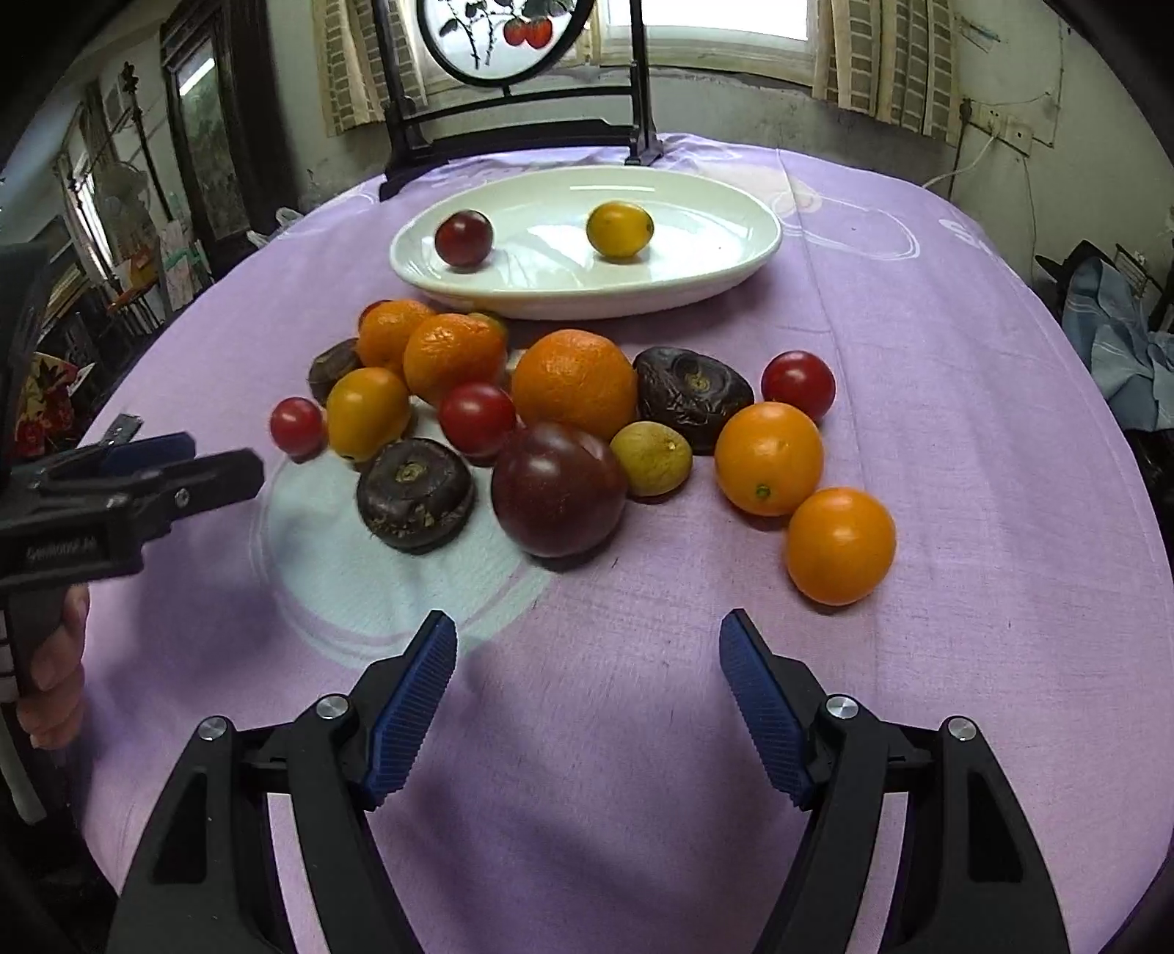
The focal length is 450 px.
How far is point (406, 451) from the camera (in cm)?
15.6
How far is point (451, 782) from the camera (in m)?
0.106
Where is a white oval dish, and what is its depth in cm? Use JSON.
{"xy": [715, 236], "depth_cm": 27.4}
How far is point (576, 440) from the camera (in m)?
0.130
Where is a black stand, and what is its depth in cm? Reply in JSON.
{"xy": [413, 153], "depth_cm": 47.7}
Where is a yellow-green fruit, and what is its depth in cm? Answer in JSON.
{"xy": [654, 455], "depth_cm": 14.7}
